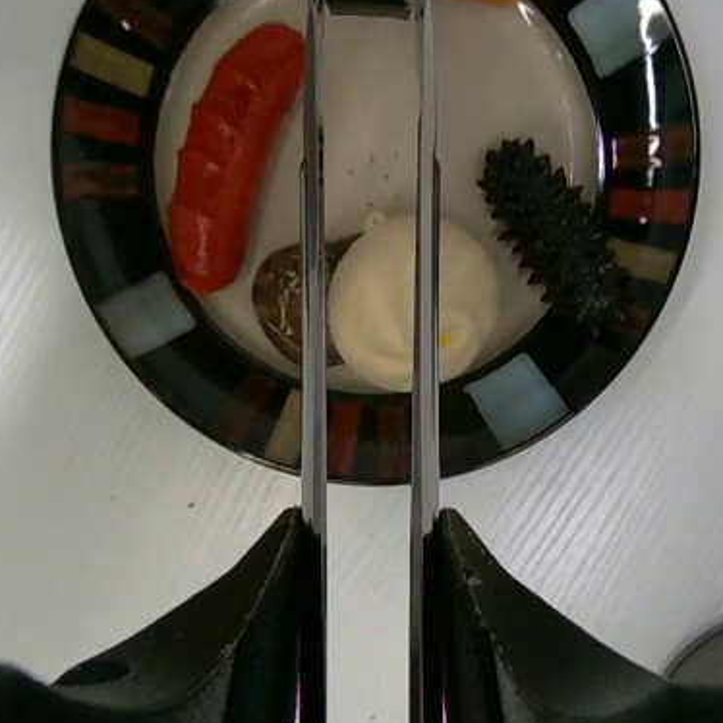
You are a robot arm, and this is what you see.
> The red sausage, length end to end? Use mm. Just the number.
93
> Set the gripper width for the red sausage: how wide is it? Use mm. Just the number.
27
